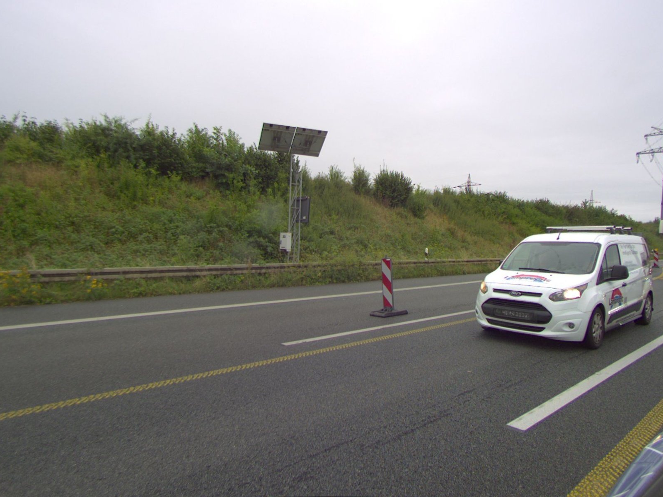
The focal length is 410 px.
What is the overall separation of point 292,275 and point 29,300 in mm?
7732

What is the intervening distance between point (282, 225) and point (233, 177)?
19.5 ft

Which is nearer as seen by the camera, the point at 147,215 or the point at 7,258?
the point at 7,258

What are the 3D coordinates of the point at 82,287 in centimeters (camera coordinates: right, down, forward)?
(-646, 97, 1064)

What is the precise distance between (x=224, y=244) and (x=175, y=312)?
369 inches

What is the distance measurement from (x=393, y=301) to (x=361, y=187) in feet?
73.3

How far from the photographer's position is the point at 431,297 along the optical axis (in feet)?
37.8

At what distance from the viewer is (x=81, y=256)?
44.3ft

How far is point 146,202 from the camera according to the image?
18.9 m

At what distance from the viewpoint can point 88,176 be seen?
17.8 metres

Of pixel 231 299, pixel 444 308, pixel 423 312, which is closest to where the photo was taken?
pixel 423 312

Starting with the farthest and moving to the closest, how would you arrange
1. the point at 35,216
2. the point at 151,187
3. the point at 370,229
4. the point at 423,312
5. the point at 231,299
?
1. the point at 370,229
2. the point at 151,187
3. the point at 35,216
4. the point at 231,299
5. the point at 423,312

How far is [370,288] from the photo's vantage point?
45.0ft

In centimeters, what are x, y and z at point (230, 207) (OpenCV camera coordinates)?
(-499, -195, 2022)

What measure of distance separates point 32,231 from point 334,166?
21.5m

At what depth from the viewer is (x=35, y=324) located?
7284 mm

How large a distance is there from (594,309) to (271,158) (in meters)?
21.7

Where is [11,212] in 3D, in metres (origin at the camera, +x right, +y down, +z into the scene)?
(-10.78, -1.16, 13.78)

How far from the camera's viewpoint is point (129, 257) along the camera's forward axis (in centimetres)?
1459

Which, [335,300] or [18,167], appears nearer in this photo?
[335,300]

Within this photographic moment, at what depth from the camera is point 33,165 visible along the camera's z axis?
17.4m

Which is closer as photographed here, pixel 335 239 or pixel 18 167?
pixel 18 167

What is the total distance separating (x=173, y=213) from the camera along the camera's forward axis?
18.5 meters
